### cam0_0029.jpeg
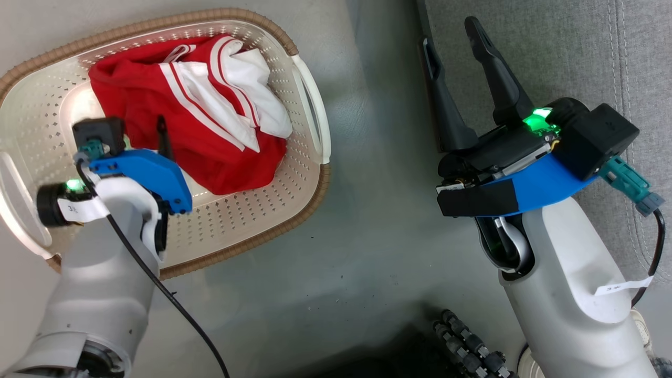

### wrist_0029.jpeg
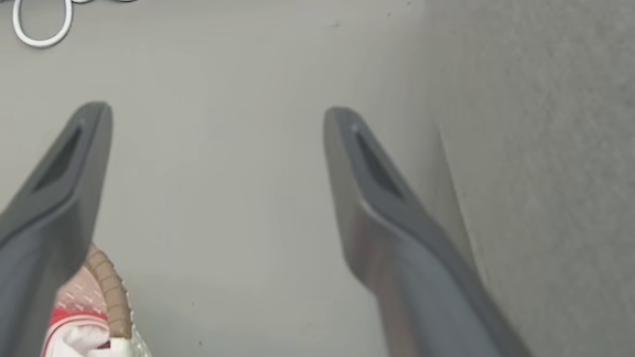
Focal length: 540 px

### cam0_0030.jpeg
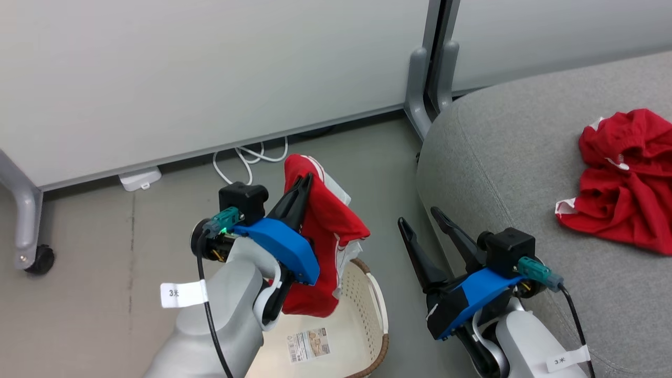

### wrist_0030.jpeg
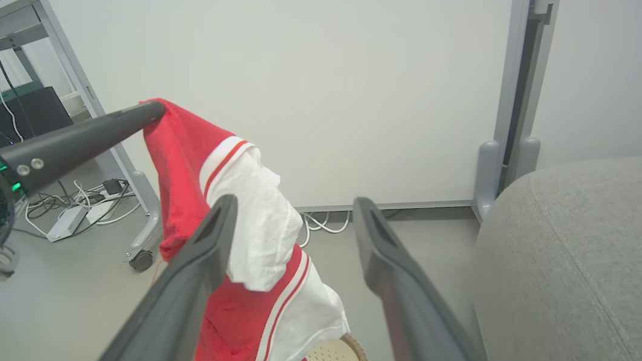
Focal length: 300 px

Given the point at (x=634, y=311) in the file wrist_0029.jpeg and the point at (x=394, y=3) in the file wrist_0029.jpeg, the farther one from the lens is the point at (x=394, y=3) in the file wrist_0029.jpeg.
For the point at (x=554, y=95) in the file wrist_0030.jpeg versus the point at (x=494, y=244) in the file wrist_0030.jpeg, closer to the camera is the point at (x=494, y=244) in the file wrist_0030.jpeg.
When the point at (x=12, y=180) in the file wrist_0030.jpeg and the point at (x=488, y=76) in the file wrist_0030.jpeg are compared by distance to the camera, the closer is the point at (x=12, y=180) in the file wrist_0030.jpeg.
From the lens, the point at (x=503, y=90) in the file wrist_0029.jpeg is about 21.5 centimetres away.
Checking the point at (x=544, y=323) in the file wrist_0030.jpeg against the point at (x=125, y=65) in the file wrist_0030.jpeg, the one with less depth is the point at (x=544, y=323) in the file wrist_0030.jpeg.
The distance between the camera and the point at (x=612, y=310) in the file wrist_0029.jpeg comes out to 15.8 centimetres.
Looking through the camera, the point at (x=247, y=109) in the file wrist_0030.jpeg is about 70.6 centimetres away.
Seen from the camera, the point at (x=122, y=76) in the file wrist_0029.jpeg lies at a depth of 53.9 centimetres.
